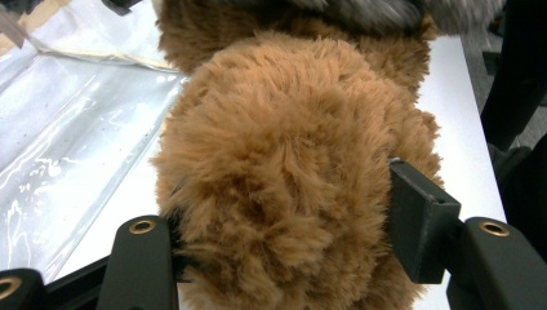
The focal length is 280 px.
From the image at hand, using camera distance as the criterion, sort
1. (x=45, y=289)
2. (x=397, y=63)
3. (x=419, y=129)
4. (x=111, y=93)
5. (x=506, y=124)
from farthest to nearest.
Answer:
1. (x=506, y=124)
2. (x=111, y=93)
3. (x=397, y=63)
4. (x=419, y=129)
5. (x=45, y=289)

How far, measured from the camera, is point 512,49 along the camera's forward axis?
0.352 meters

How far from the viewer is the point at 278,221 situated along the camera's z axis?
0.069 metres

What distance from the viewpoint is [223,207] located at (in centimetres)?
6.8

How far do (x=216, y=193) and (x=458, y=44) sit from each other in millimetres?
319

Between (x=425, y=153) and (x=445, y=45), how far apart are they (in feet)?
0.812

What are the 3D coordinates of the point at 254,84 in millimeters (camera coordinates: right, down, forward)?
(-5, -20, 81)

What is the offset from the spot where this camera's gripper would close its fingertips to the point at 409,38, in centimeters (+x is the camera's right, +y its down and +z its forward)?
(5.4, -6.2, 1.6)

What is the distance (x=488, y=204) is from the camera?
0.609 ft

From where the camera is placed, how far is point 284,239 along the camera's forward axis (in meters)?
0.069

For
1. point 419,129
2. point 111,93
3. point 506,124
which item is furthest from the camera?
point 506,124

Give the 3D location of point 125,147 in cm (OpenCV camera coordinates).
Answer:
(-12.3, -0.6, 23.2)

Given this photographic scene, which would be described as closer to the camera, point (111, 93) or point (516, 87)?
point (111, 93)

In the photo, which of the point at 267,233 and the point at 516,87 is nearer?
the point at 267,233

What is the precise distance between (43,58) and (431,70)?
41.0cm

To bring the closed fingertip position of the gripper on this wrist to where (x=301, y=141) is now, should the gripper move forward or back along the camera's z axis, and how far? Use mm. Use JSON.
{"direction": "back", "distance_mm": 40}

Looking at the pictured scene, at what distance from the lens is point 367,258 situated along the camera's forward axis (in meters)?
0.078

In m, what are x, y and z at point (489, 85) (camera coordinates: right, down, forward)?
(0.871, -0.279, 1.120)

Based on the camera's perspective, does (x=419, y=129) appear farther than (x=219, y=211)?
Yes

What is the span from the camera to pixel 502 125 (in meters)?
0.419

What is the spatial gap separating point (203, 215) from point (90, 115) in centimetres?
24.5

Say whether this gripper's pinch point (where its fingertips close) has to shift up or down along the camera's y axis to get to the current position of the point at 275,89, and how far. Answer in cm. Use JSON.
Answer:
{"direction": "up", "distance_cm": 2.6}

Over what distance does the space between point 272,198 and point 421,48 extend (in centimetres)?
11.2

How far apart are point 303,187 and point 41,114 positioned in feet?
0.980

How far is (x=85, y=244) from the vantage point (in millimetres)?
188

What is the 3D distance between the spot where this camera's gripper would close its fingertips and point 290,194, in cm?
4.4

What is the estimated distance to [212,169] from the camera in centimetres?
6.9
